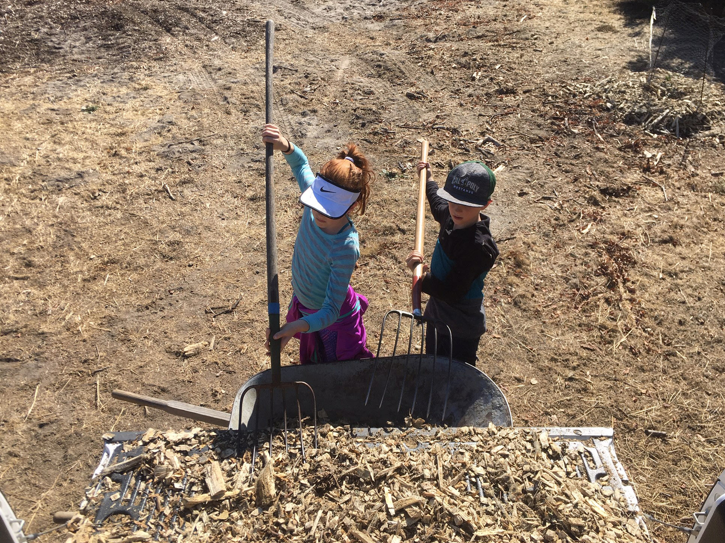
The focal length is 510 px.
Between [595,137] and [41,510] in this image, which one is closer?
[41,510]

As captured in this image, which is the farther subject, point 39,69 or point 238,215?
point 39,69

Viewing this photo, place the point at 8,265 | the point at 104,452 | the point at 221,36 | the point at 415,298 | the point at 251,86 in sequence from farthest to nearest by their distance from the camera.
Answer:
1. the point at 221,36
2. the point at 251,86
3. the point at 8,265
4. the point at 415,298
5. the point at 104,452

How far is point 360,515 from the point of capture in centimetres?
231

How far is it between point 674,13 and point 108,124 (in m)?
9.42

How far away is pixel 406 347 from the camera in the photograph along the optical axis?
4.48 metres

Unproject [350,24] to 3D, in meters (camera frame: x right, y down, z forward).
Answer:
(-0.23, -4.77, 9.94)

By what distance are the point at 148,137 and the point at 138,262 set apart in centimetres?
253

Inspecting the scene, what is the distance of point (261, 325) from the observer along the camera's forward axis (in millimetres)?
4649

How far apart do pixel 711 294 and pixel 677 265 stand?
0.42m

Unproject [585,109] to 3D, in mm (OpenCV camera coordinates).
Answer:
(3091, -2244, 7107)

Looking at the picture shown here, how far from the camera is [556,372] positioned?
422 centimetres

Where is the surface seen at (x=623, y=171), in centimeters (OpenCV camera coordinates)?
(316, -121, 619)

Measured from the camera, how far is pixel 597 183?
6.04 metres

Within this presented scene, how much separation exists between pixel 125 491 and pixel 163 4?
34.2ft

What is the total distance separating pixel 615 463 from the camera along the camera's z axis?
252cm

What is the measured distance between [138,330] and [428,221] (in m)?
3.14

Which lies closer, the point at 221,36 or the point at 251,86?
the point at 251,86

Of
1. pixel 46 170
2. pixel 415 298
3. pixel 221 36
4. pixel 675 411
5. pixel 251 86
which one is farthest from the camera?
pixel 221 36

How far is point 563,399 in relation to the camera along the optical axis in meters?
4.04

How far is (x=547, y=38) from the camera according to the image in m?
8.84

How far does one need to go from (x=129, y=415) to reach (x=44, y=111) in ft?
18.6

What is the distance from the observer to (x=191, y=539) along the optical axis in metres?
2.24
